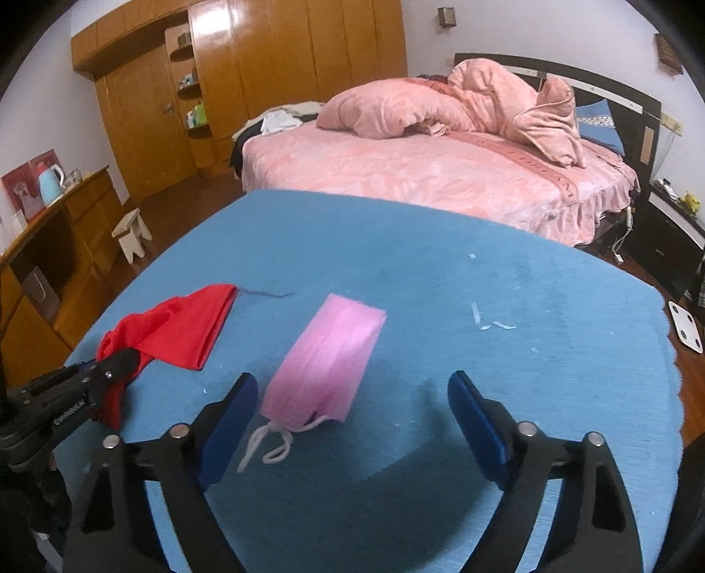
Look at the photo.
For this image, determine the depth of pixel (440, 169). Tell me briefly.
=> Looks like 50.2 centimetres.
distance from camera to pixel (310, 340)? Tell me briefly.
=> Around 16.7 centimetres.
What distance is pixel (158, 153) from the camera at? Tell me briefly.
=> Roughly 217.9 centimetres from the viewpoint.
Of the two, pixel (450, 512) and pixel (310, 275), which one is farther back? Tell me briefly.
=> The more distant is pixel (310, 275).
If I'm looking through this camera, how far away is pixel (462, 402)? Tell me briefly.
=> It's roughly 9.4 centimetres from the lens.
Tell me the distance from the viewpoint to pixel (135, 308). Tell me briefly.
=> The camera is 21.8 centimetres from pixel (135, 308).
